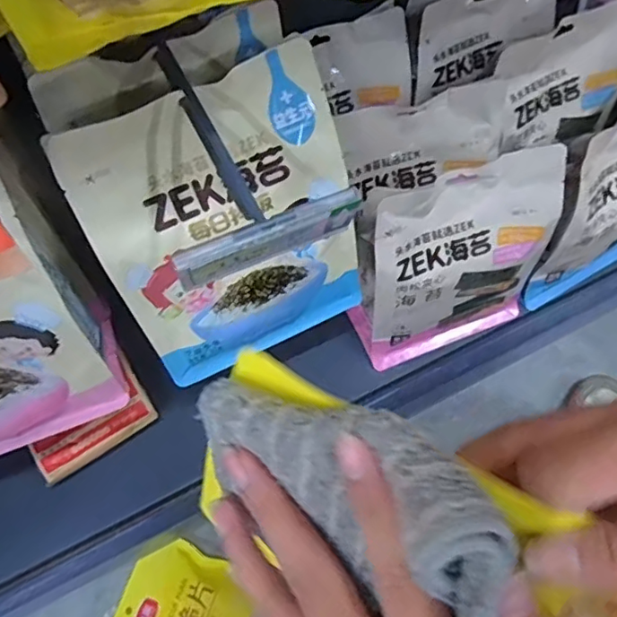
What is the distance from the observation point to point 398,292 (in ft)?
1.889

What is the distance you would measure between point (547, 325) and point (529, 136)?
243mm

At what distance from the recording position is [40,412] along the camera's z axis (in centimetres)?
50.1

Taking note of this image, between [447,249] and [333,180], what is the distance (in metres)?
0.169

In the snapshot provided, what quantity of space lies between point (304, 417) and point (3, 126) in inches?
14.71

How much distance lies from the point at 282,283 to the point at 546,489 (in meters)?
0.337

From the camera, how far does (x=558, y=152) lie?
53.3 cm

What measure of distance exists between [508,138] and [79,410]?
0.538 metres

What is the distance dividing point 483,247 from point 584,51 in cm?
28.7

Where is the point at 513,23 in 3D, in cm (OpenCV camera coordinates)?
(25.7, -35.7, 71.8)

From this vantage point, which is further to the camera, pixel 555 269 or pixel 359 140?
pixel 555 269

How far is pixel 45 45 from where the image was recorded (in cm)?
23.2

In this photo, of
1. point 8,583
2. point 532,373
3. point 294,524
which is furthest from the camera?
point 532,373

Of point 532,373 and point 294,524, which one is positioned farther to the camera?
point 532,373

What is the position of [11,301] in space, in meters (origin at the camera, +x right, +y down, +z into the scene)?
(-0.208, -0.005, 0.402)

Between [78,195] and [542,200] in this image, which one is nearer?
[78,195]

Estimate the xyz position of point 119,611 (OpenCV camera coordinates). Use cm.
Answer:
(-23.8, 38.2, 72.3)

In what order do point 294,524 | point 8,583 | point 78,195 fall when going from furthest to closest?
point 8,583
point 78,195
point 294,524

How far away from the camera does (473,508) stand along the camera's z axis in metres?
0.153

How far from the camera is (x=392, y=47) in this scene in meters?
0.666

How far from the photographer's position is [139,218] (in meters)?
0.416

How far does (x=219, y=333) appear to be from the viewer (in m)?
0.515

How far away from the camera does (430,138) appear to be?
23.57 inches
